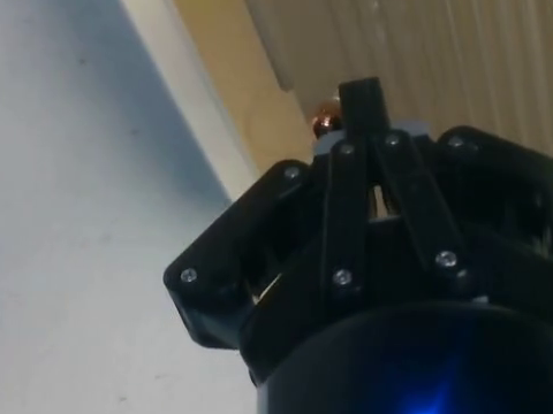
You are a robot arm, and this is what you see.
- How much more distant than point (103,184) is point (121,354)?
- 8.1 cm.
- Need the closer of point (9,381) and point (7,117) to the camera.
- Point (7,117).
- How far is point (7,117) away from point (9,381)?
- 22.6 cm.
